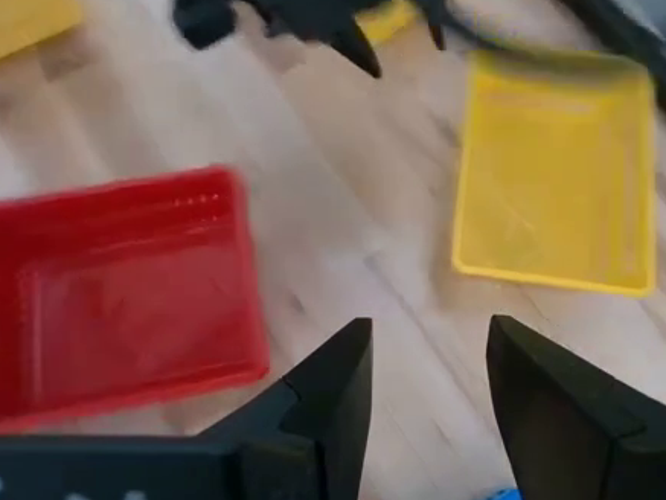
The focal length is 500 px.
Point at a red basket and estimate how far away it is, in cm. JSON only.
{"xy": [96, 307], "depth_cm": 30.2}
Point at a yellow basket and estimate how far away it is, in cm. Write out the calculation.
Location: (553, 215)
Edges: (462, 159), (653, 178)
Span in pixels = √((653 − 462)² + (178 − 159)²) = 192 px
Physical span ≈ 12.7 cm
Depth = focal length × physical span / span in pixels = 500 × 12.7 / 192 = 33.1 cm
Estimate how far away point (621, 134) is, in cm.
35.1
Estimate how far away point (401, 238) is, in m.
0.333
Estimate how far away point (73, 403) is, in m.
0.284
